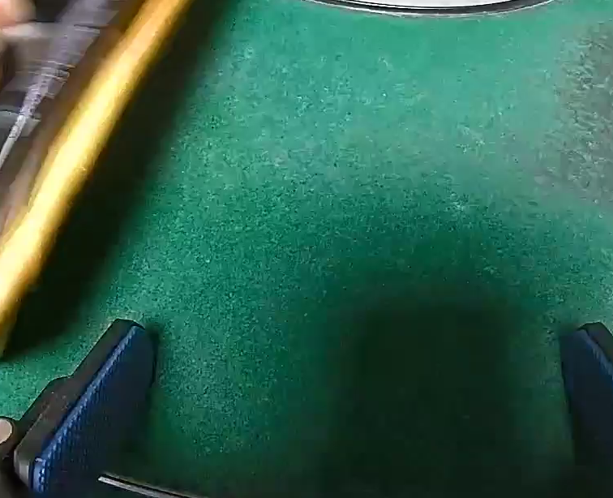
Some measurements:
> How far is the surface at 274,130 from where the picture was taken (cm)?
14.7 cm
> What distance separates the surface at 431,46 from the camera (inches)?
6.2 in
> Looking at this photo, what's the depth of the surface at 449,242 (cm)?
12.6 cm
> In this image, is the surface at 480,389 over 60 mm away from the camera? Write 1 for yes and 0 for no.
1
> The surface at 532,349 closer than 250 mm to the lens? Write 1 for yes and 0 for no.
1
